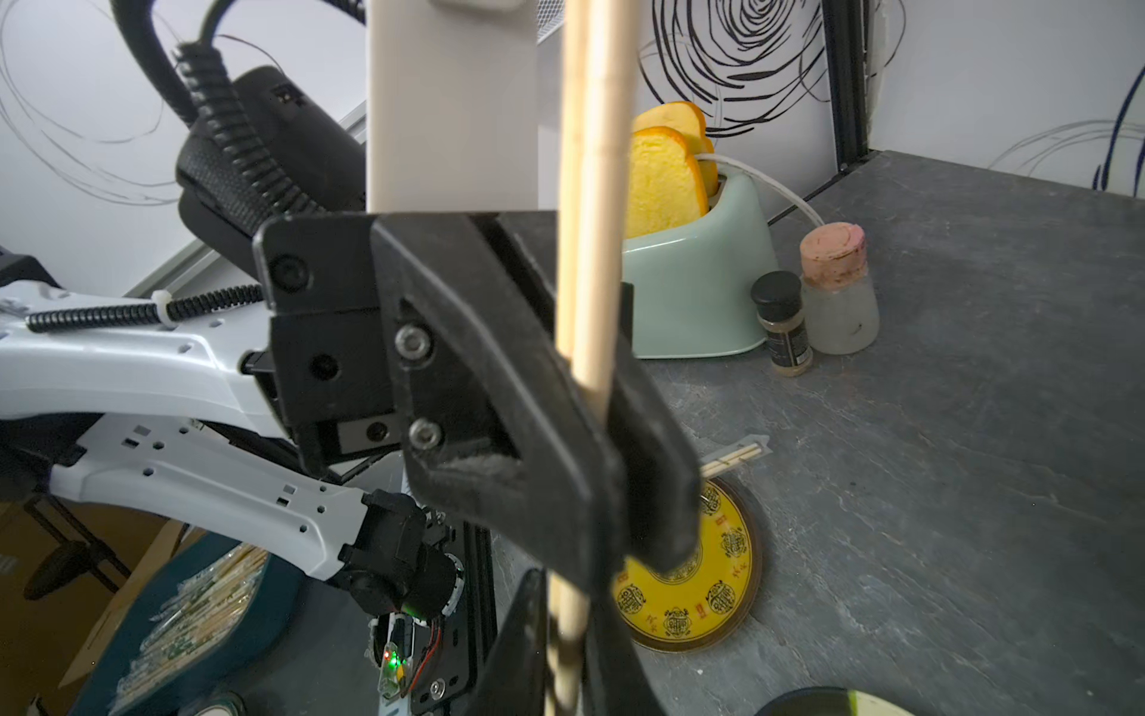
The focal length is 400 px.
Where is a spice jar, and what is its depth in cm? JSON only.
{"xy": [777, 296], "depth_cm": 35.6}
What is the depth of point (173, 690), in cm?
51.7
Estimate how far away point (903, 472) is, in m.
0.315
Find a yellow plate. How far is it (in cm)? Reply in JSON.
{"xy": [686, 607], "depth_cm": 32.8}
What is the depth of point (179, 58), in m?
0.114
